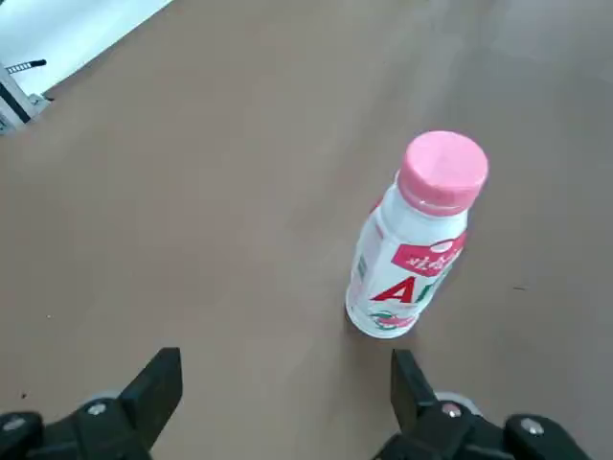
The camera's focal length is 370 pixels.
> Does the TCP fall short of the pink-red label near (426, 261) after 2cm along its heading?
Yes
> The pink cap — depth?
17.3cm
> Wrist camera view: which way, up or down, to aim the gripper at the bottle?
Up
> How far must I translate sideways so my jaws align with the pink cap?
Right: 7.1cm
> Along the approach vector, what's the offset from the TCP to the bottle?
5.0cm
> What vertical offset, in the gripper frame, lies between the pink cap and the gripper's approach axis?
Up: 7.8cm
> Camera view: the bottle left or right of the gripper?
Right
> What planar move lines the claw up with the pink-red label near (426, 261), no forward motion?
Right: 7.5cm / up: 2.9cm
